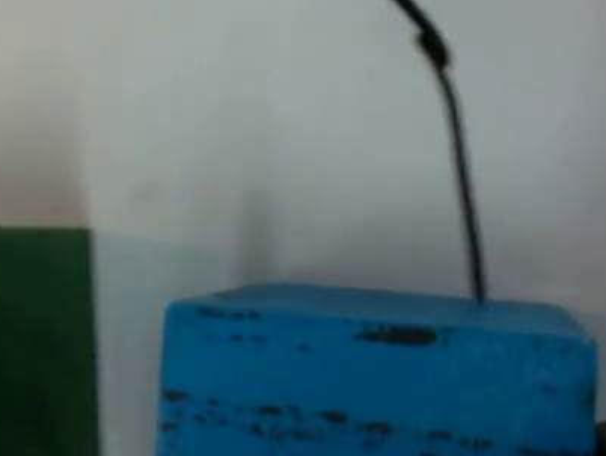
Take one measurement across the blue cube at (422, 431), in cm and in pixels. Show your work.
Physical size ≈ 5.0 cm
Edge pixels: (160, 431), (594, 431)
Size in the image = 594 - 160 = 434 px
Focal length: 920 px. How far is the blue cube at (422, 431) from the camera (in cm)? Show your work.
Distance from the camera = focal length * physical size / size in the image = 920 * 5.0 / 434 = 10.6 cm
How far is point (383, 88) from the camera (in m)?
0.161
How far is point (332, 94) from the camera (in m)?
0.163
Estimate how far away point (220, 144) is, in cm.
16.8
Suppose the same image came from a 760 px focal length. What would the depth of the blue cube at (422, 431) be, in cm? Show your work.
Distance from the camera = focal length * physical size / size in the image = 760 * 5.0 / 434 = 8.8 cm
